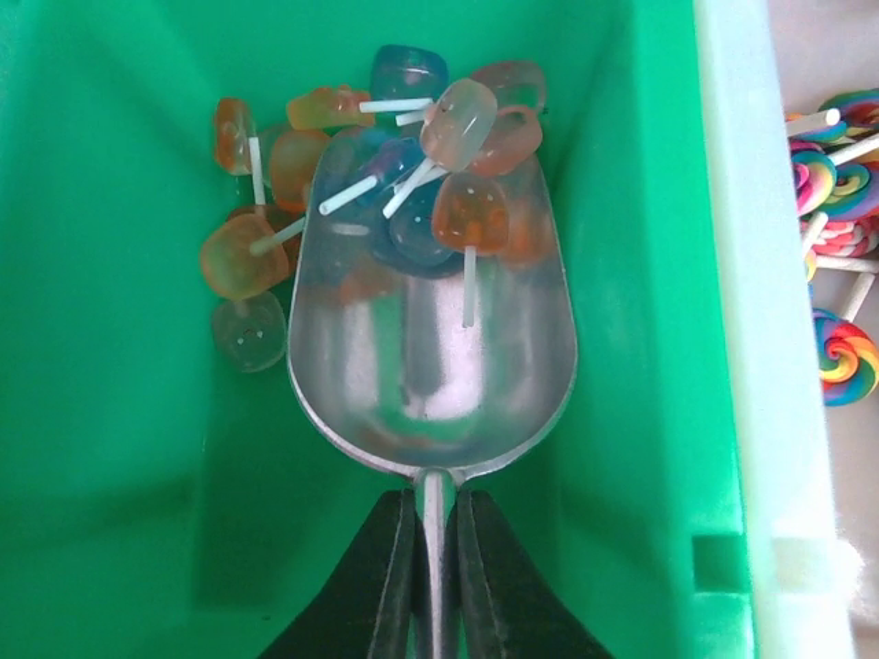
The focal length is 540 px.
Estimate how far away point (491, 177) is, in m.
0.132
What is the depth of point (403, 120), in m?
0.137
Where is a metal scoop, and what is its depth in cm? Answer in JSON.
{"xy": [431, 401], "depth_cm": 11.7}
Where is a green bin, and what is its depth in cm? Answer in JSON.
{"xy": [179, 511], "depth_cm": 13.7}
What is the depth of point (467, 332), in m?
0.123
